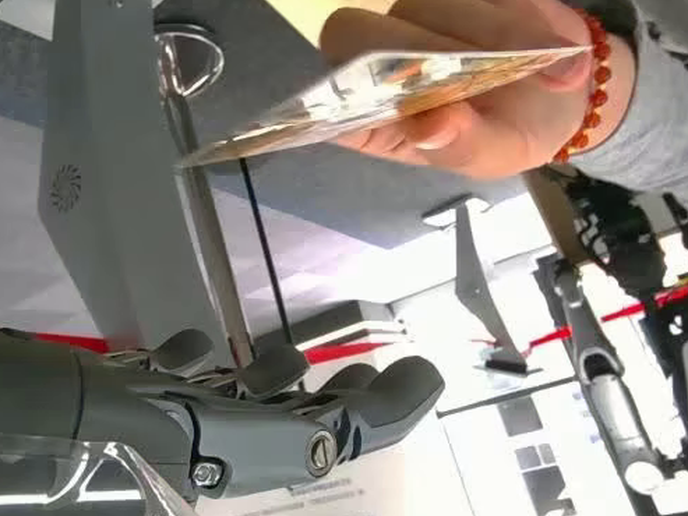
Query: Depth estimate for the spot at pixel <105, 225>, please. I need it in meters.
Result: It's 1.021 m away.
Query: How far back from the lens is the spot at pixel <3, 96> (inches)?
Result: Looks like 60.3 in.
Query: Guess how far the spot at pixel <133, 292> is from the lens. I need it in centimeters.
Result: The camera is 98.4 cm from the spot at pixel <133, 292>.
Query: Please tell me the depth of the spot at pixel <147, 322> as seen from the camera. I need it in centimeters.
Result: Roughly 97.7 cm from the viewpoint.
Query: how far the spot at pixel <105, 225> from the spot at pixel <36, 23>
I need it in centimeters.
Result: I get 62.9 cm.
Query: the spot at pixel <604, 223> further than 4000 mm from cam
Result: Nope.
